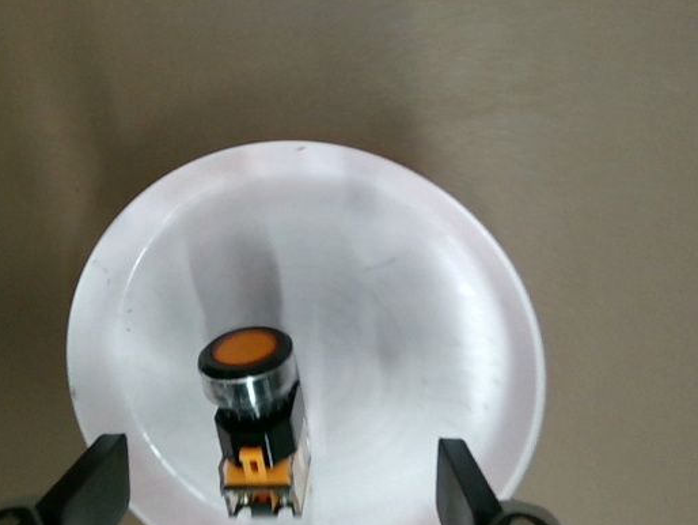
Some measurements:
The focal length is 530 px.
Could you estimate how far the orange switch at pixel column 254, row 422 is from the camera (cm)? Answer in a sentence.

The depth of the orange switch at pixel column 254, row 422 is 19.1 cm.

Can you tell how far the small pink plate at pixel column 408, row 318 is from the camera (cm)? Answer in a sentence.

The small pink plate at pixel column 408, row 318 has a depth from the camera of 21.3 cm.

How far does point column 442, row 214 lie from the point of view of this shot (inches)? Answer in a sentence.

In camera coordinates, point column 442, row 214 has a depth of 7.5 in.

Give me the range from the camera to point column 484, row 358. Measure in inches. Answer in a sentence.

Measured from the camera, point column 484, row 358 is 8.4 in away.

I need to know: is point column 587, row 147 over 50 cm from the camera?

no

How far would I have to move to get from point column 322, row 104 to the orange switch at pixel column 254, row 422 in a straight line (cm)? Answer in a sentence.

The 3D distance between point column 322, row 104 and the orange switch at pixel column 254, row 422 comes to 12.1 cm.

